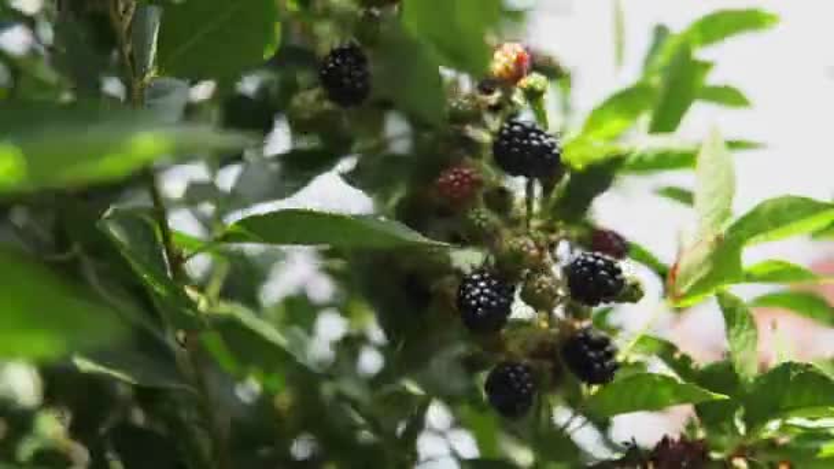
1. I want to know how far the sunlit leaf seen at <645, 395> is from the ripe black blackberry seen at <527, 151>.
around 8.6cm
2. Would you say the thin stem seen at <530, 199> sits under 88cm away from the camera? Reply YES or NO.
YES
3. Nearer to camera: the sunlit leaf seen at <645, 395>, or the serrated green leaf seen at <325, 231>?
the serrated green leaf
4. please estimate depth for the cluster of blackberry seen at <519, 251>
around 61.5cm
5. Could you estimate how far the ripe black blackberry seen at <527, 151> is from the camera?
around 60.6cm
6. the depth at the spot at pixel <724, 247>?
around 61.4cm
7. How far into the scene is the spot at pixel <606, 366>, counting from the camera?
around 60.9cm
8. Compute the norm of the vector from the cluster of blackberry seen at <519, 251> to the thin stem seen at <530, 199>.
around 2.4cm
